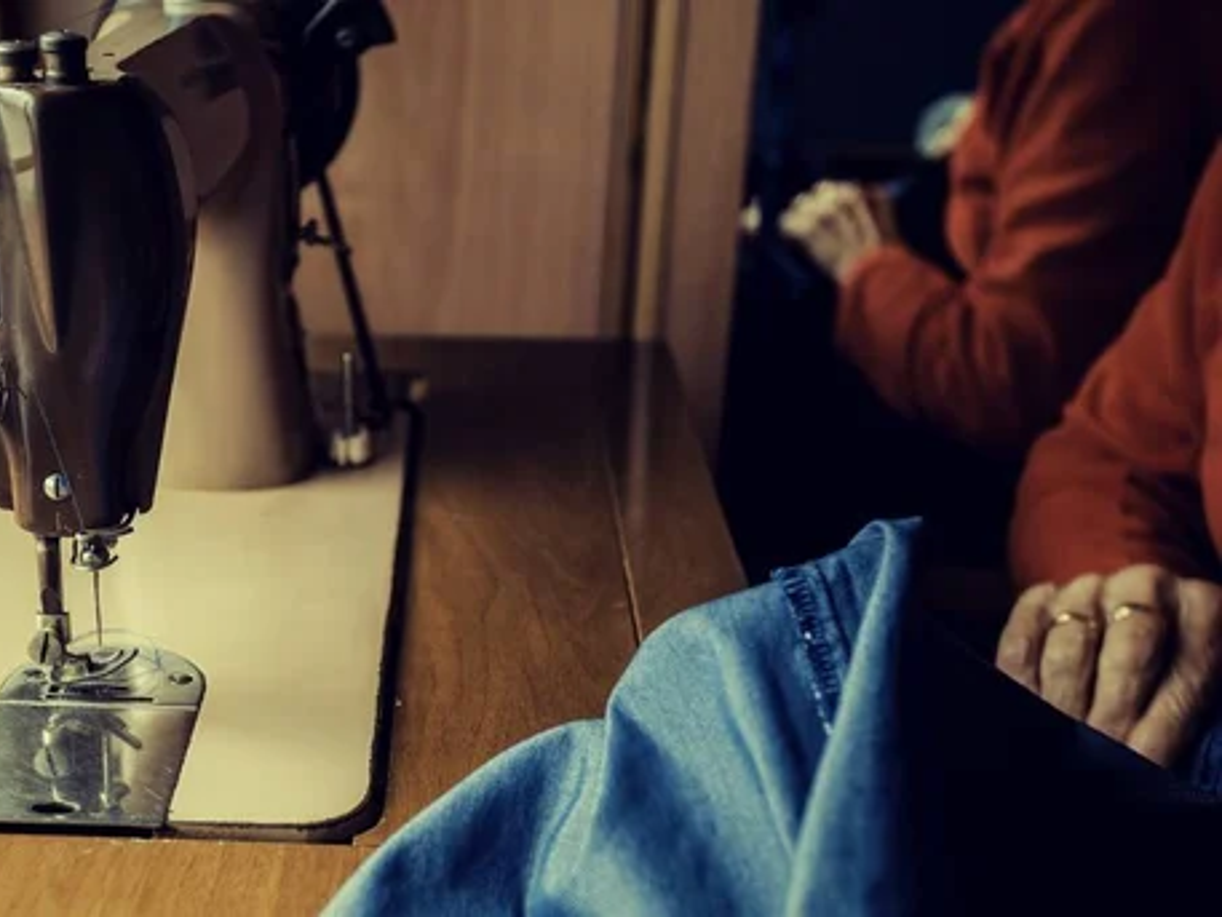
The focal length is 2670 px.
[request] Quick question, how long is the metal rod located at (x=354, y=300)? Answer in centimeters.
[reply] 10.0 cm
[request] Please identify which of the cream sewing machine base and the metal rod located at (x=354, y=300) is nearest the camera.
[reply] the cream sewing machine base
